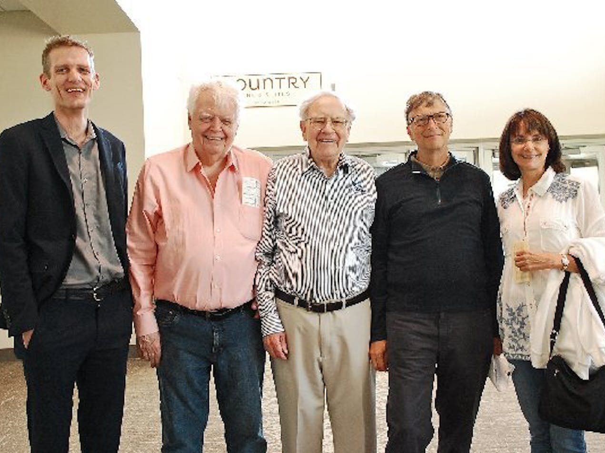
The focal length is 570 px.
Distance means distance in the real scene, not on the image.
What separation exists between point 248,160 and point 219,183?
0.20 meters

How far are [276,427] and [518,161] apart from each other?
2268mm

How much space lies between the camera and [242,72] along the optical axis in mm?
8580

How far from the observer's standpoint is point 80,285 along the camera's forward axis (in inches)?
79.5

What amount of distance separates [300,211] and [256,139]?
22.1 ft

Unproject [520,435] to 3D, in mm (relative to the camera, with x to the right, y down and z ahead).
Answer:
(1267, 1215, 3294)

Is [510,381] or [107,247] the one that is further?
[510,381]

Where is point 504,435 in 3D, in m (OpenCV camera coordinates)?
(1.18, 1.22, 3.31)

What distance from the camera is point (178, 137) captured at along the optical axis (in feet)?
25.4

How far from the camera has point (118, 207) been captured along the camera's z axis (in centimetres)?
212

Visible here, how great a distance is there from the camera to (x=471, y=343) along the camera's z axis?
7.25 ft

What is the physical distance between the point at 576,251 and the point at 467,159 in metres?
7.28

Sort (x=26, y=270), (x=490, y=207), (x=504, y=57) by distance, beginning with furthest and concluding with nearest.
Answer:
(x=504, y=57)
(x=490, y=207)
(x=26, y=270)

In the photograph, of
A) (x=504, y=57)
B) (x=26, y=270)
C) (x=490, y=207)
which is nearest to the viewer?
(x=26, y=270)

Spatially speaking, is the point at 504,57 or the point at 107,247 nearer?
the point at 107,247

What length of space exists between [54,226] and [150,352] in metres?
0.59

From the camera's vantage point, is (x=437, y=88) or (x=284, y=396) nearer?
(x=284, y=396)

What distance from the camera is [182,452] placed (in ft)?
7.19

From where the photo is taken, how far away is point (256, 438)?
2.21 m

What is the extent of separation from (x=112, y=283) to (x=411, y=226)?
1.15 meters

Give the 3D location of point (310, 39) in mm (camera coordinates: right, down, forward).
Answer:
(122, -2821, 8554)

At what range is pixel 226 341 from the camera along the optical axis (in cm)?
217

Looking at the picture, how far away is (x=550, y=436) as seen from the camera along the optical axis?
2242mm
